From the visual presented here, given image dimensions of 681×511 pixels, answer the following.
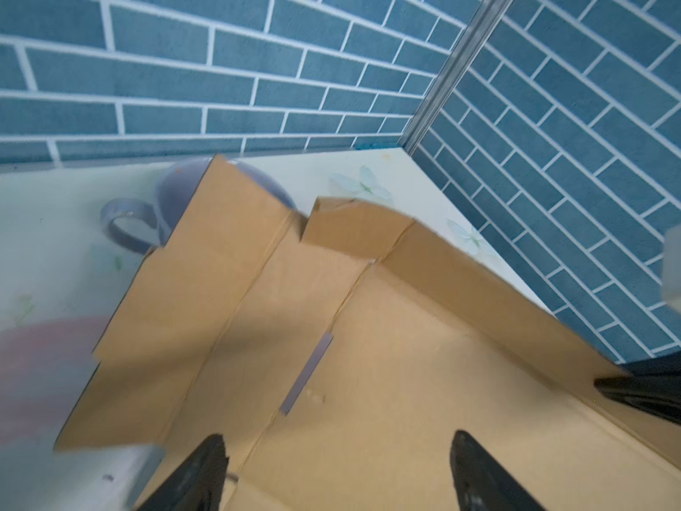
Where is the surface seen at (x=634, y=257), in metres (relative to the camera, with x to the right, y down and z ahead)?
(0.502, 0.005, 0.497)

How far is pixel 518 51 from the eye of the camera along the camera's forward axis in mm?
540

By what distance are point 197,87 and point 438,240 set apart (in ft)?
1.13

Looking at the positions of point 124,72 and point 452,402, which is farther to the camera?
point 124,72

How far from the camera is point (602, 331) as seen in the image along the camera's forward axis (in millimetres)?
550

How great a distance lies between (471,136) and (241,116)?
479mm

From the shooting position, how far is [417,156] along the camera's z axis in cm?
72.5

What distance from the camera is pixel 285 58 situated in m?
0.39

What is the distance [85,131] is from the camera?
30.8 centimetres

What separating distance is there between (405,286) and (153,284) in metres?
0.14

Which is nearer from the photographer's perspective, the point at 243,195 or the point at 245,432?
the point at 243,195

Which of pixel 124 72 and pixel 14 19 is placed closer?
pixel 14 19

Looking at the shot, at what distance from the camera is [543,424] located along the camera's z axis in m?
0.19

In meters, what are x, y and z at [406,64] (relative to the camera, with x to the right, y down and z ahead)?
(0.121, -0.328, 0.553)

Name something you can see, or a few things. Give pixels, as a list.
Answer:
- lavender mug (177, 193)

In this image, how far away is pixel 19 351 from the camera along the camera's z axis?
190 mm

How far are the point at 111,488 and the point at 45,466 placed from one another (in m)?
0.04

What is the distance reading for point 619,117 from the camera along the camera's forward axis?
474 mm
